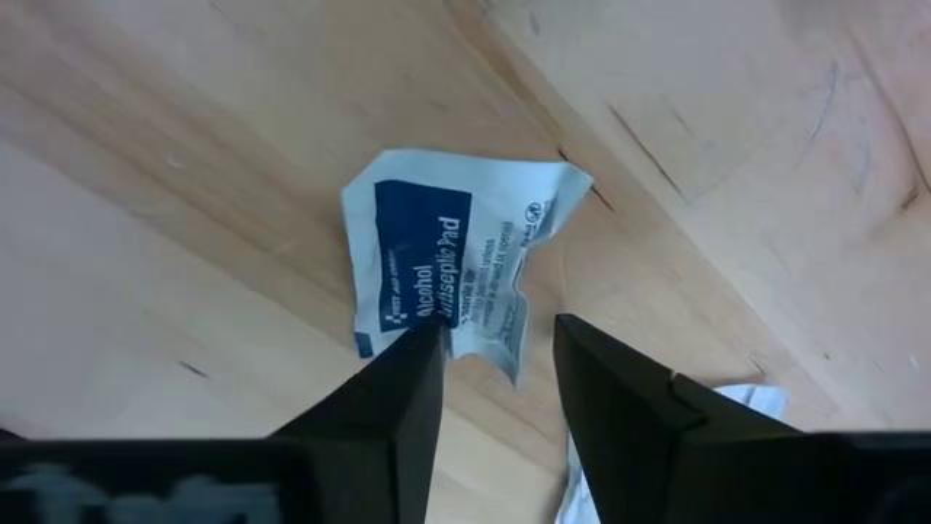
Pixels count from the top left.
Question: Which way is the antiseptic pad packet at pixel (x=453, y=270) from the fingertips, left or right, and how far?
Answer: 1.3 centimeters left

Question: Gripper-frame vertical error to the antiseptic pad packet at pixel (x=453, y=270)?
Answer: 2.0 centimeters up

